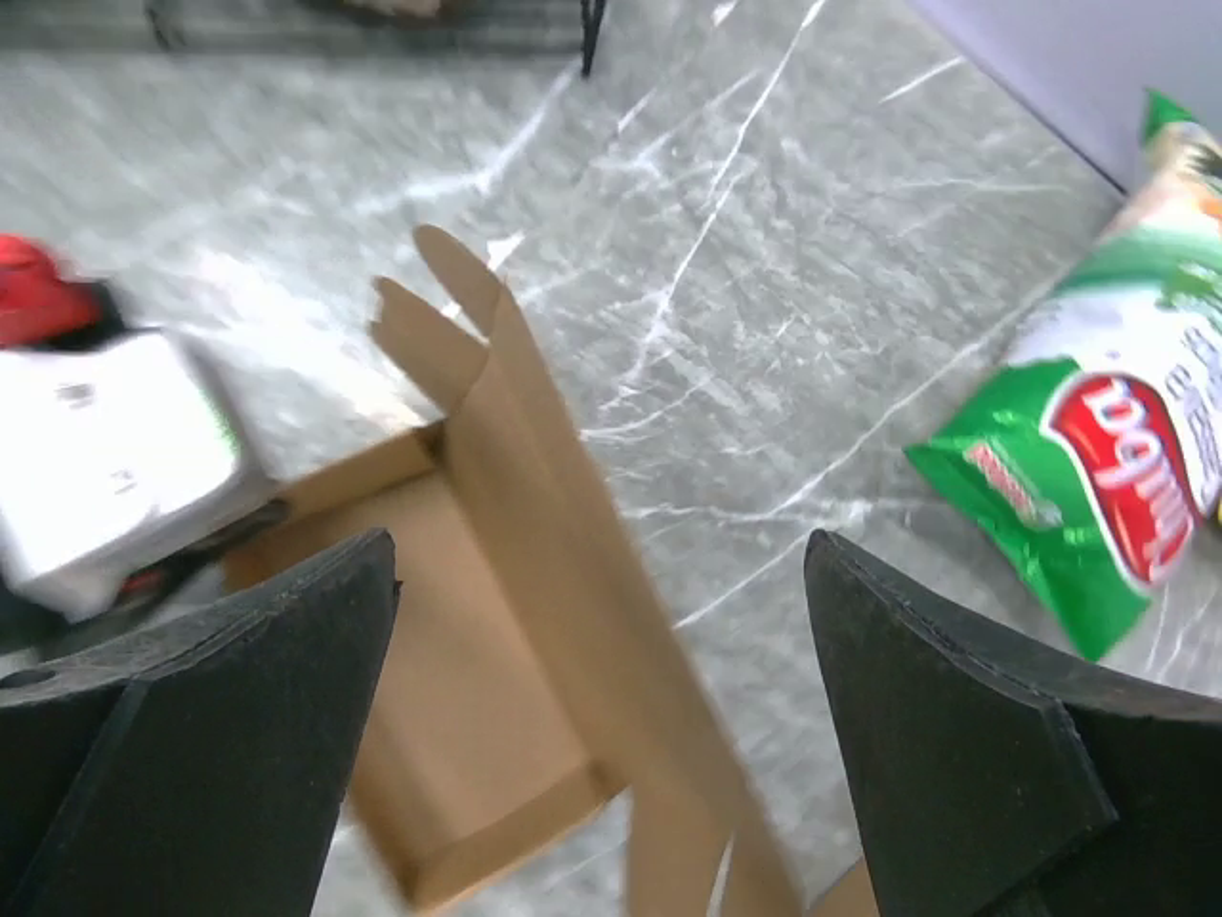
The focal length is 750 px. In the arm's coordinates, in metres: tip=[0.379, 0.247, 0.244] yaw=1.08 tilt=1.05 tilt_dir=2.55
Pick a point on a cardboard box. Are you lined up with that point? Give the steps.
Cardboard box: pixel (541, 696)
Going straight down, the gripper lands at: (538, 568)
Offset right in the picture ≈ 0.003 m
Offset up in the picture ≈ -0.062 m
Picture right, in the arm's axes = (cos(yaw), sin(yaw)) = (cos(1.08), sin(1.08)) = (0.471, 0.882)
Picture up, in the arm's axes = (-sin(yaw), cos(yaw)) = (-0.882, 0.471)
Move = offset right × picture right + offset up × picture up = 0.003 × (0.471, 0.882) + (-0.062) × (-0.882, 0.471) = (0.056, -0.027) m
Target = tip + move = (0.379, 0.247) + (0.056, -0.027) = (0.435, 0.220) m
Distance to move = √(0.056² + (-0.027)²) = 0.062 m
Lined up (within 0.02 m)? 0.062 ≥ 0.02, so no
